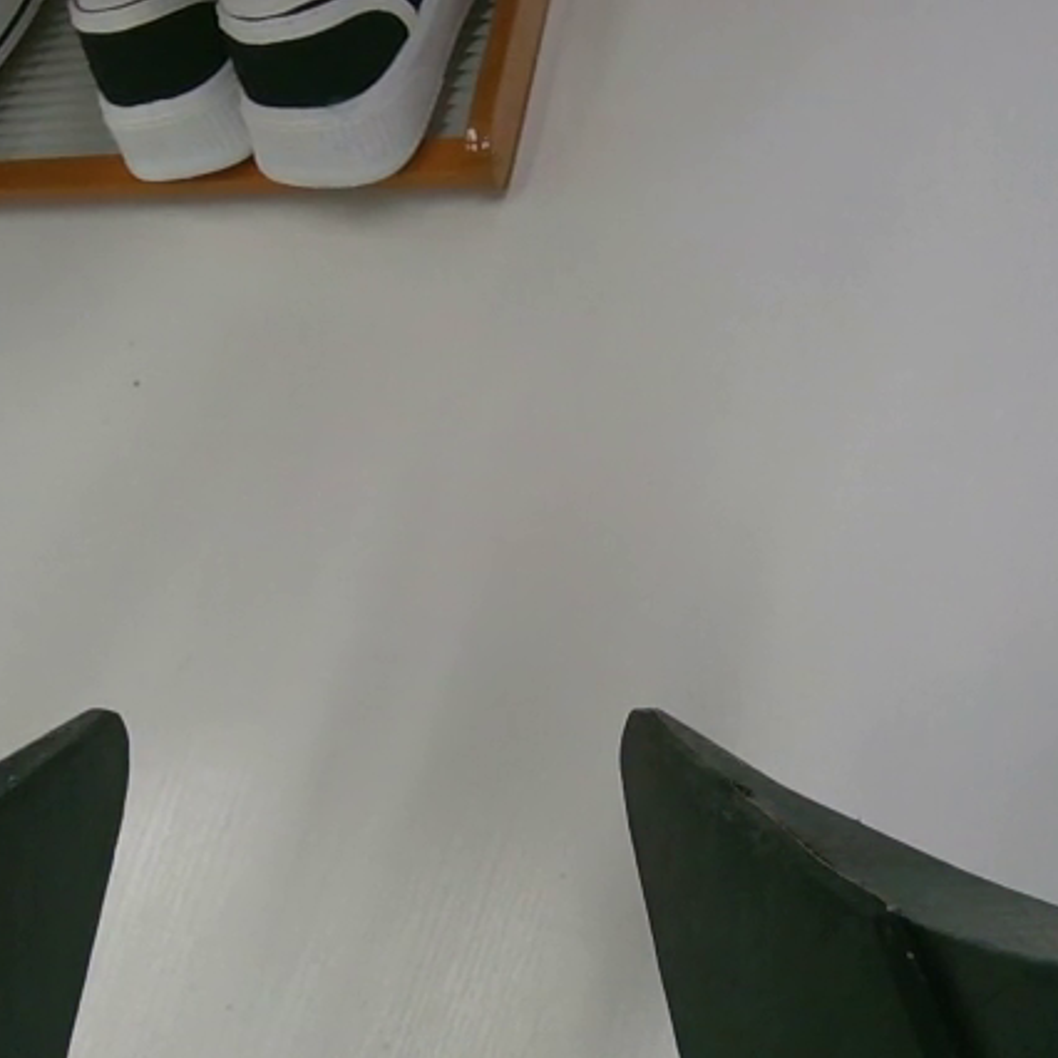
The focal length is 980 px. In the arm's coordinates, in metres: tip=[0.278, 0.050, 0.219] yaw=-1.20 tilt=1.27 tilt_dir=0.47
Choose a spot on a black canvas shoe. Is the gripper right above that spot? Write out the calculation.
Black canvas shoe: at (157, 50)
Going straight down, the gripper lands at: (547, 873)
Offset right in the picture ≈ -0.133 m
Offset up in the picture ≈ 0.323 m
Picture right, in the arm's axes = (cos(yaw), sin(yaw)) = (cos(-1.20), sin(-1.20)) = (0.362, -0.932)
Picture up, in the arm's axes = (-sin(yaw), cos(yaw)) = (0.932, 0.362)
Move = offset right * picture right + offset up * picture up = -0.133 * (0.362, -0.932) + 0.323 * (0.932, 0.362) = (0.253, 0.241) m
Goal = tip + move = (0.278, 0.050) + (0.253, 0.241) = (0.531, 0.291) m
Length of the move = sqrt(0.253^2 + 0.241^2) = 0.349 m
Lined up (within 0.02 m)? 0.349 >= 0.02, so no
